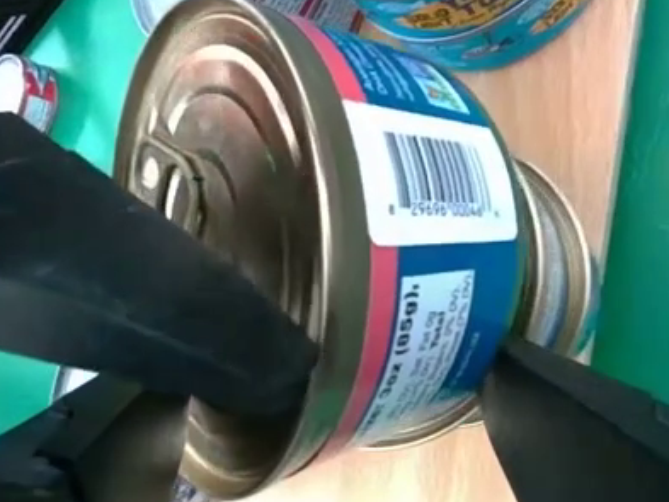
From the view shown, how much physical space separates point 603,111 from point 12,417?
19.52 inches

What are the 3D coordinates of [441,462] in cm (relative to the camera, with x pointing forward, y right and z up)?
(20.6, 3.8, -7.7)

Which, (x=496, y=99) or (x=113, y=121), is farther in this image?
(x=113, y=121)

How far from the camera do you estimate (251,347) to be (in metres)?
0.066

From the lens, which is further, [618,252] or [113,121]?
[113,121]

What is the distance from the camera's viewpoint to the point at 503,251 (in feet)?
0.314

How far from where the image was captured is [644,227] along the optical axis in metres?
0.224

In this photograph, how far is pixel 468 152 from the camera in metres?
0.094

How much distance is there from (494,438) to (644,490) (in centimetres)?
3.5

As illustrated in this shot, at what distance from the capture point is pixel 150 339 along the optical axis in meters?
0.062

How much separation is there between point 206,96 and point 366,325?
4.8 centimetres

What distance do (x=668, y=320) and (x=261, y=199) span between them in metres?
0.190

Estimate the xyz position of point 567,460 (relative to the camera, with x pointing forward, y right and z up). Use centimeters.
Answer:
(8.1, 3.2, -2.9)

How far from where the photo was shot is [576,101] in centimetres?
20.4

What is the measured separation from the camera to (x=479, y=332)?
96mm

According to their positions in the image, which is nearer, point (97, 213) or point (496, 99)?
point (97, 213)

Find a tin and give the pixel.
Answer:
(414, 213)

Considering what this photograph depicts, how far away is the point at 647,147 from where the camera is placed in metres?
0.227
